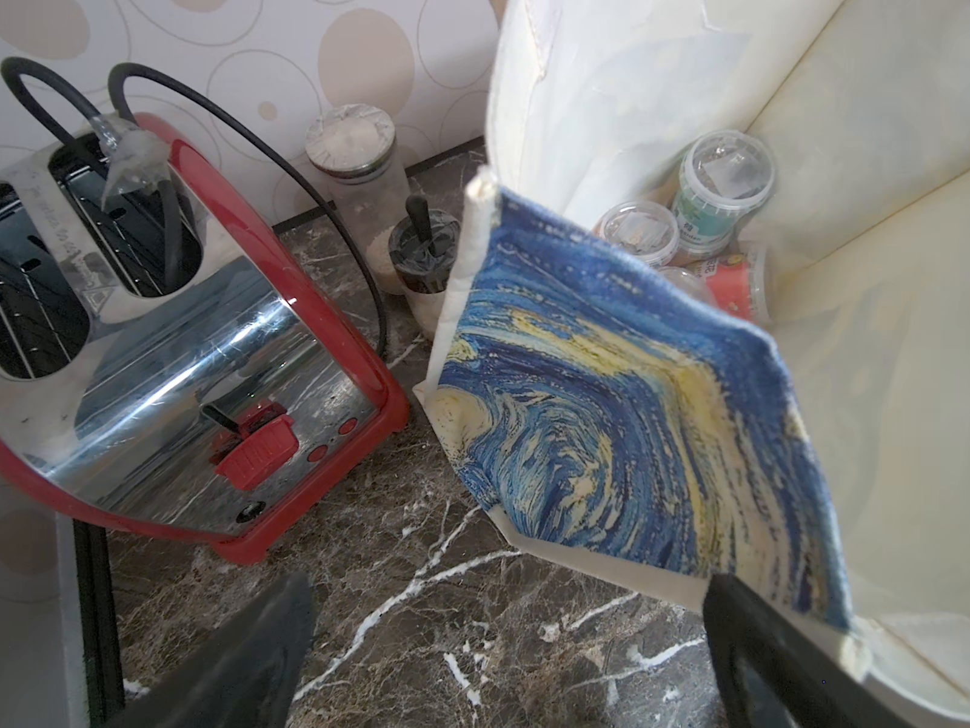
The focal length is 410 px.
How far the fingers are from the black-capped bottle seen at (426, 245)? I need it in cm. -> 25.4 centimeters
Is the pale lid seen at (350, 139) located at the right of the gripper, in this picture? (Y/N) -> N
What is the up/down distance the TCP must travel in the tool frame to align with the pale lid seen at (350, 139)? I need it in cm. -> 9.0 centimeters up
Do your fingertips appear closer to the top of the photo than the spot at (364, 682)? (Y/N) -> Y
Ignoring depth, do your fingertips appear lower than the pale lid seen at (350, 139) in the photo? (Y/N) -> Y
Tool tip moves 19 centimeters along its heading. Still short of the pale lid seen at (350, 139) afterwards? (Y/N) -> Y
